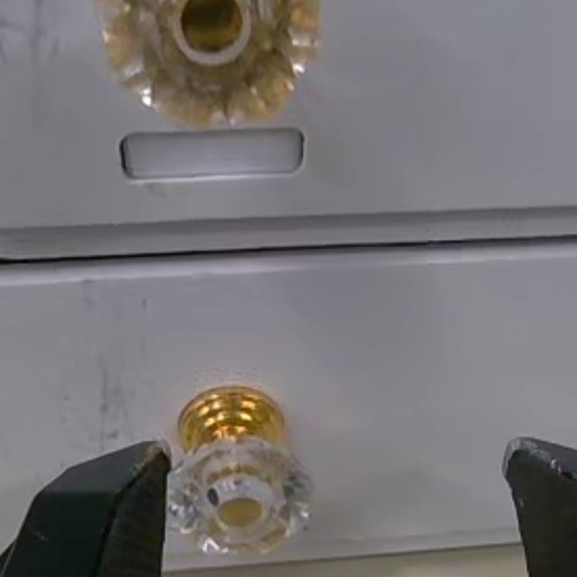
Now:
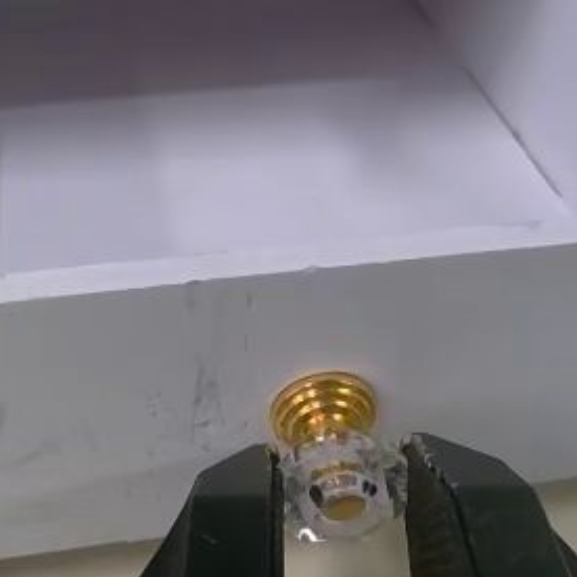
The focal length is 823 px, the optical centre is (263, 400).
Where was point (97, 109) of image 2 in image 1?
hidden
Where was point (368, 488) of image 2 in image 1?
moved
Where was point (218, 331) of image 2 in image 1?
moved
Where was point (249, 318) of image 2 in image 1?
moved
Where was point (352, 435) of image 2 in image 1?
moved
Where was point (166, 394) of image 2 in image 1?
moved
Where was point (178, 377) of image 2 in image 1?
moved
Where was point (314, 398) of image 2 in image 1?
moved
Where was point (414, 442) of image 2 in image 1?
on the gripper
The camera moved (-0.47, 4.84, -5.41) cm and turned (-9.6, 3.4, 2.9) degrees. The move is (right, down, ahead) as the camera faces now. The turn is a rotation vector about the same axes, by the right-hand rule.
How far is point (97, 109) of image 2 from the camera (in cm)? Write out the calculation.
In image 1: hidden, so can't triangulate
Estimated depth: about 17.9 cm
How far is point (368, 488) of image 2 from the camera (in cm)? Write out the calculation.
In image 1: it moved, so can't triangulate
Estimated depth: about 9.0 cm
